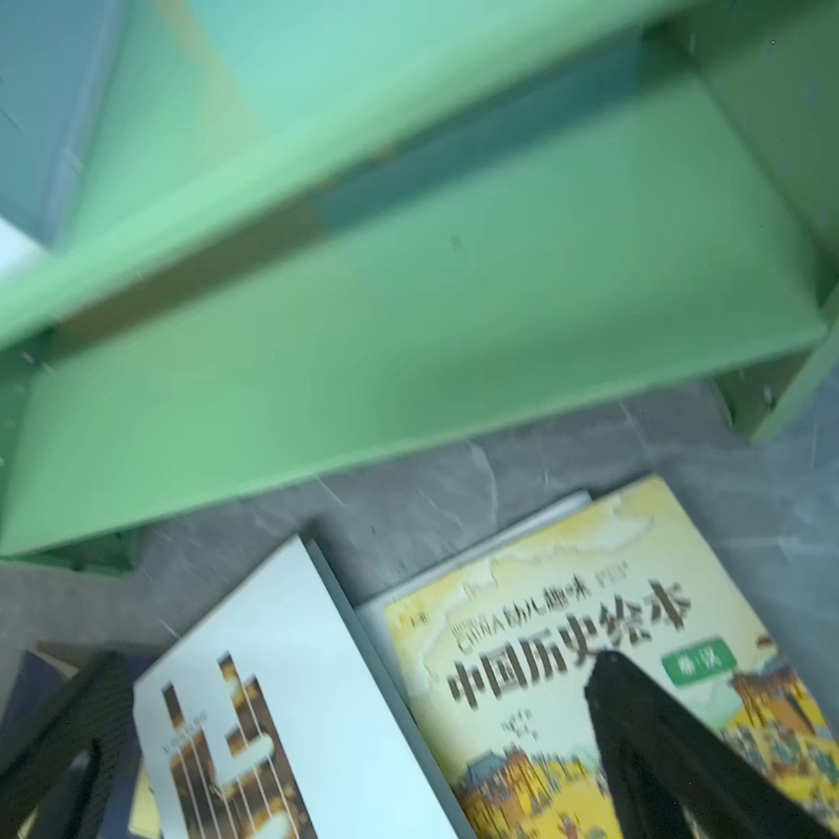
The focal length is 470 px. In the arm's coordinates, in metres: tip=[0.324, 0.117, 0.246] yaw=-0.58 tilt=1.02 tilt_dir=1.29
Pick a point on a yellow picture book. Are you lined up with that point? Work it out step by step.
Yellow picture book: at (617, 578)
Going straight down, the gripper lands at: (529, 679)
Gap right in the picture ≈ 0.058 m
Gap up in the picture ≈ 0.050 m
Picture right, in the arm's axes = (cos(yaw), sin(yaw)) = (cos(-0.58), sin(-0.58)) = (0.836, -0.548)
Picture up, in the arm's axes = (-sin(yaw), cos(yaw)) = (0.548, 0.836)
Move = gap right · picture right + gap up · picture up = 0.058 · (0.836, -0.548) + 0.050 · (0.548, 0.836) = (0.076, 0.010) m
Goal = tip + move = (0.324, 0.117) + (0.076, 0.010) = (0.400, 0.127) m
Distance to move = √(0.076² + 0.010²) = 0.077 m
Lined up (within 0.02 m)? 0.077 ≥ 0.02, so no
